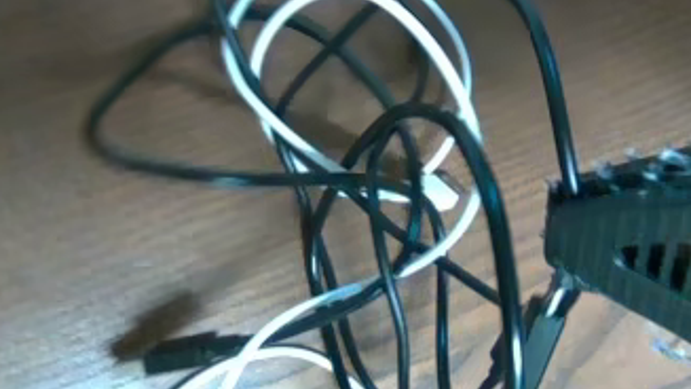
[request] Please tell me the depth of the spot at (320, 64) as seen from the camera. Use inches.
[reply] about 10.0 in
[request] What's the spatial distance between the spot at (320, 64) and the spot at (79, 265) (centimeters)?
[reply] about 10.9 cm
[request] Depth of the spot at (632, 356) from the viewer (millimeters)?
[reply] about 293 mm
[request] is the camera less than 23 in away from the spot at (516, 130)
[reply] yes
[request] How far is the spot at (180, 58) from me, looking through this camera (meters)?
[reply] about 0.236 m
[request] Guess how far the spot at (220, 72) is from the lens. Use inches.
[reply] about 9.5 in
